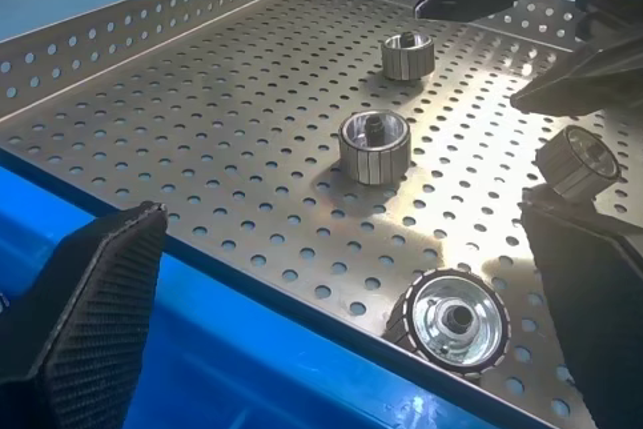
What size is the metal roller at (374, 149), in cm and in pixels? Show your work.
Actual size ≈ 3.8 cm
Endpoints: (374, 111), (374, 184)
Size in the image = 184 − 111 = 73 px
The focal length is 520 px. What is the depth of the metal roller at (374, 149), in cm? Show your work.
Distance from the camera = focal length × actual size ÷ size in the image = 520 × 3.8 ÷ 73 = 27.1 cm
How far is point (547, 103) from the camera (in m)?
0.184
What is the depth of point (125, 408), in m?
0.081
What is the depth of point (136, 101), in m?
0.307
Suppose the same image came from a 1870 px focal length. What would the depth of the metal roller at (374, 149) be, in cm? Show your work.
Distance from the camera = focal length × actual size ÷ size in the image = 1870 × 3.8 ÷ 73 = 97.3 cm
